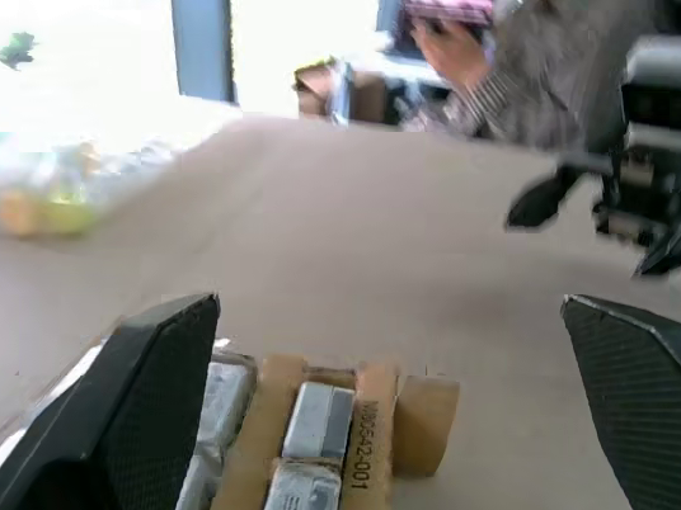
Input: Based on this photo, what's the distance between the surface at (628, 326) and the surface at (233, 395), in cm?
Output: 15.4 centimetres.
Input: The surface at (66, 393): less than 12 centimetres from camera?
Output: Yes.
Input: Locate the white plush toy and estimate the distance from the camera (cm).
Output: There isn't a white plush toy in this view.
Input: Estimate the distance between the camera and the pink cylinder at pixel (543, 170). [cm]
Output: I can't see the pink cylinder here.
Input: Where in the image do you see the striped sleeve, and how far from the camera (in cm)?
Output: (536, 76), 94.8 centimetres
